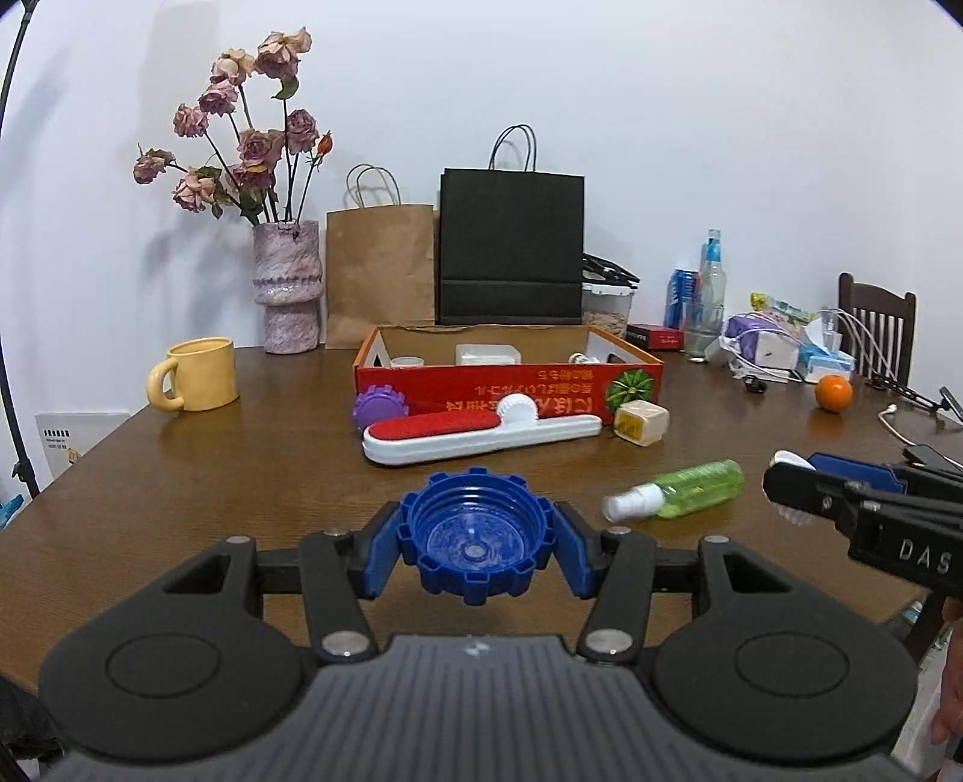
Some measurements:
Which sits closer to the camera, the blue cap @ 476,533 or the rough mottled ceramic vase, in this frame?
The blue cap.
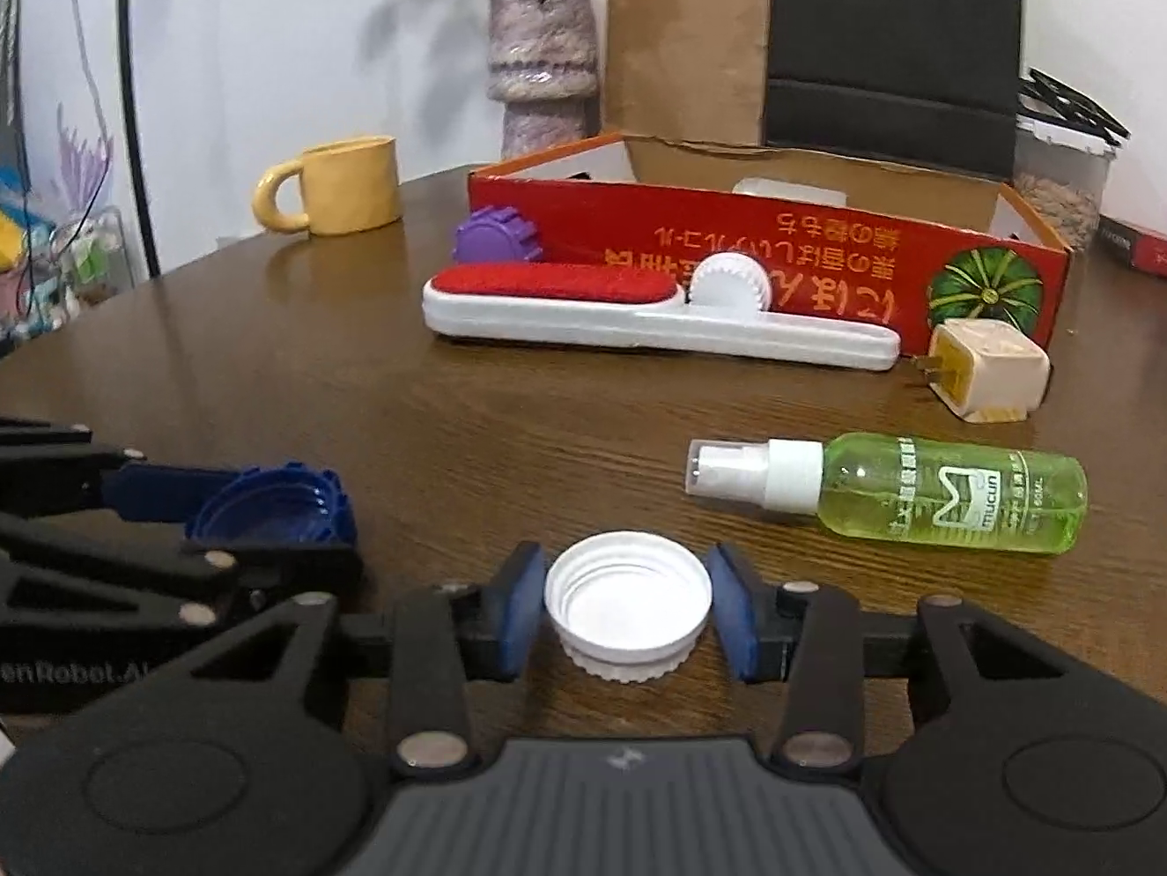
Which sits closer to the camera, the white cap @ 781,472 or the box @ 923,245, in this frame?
The white cap.
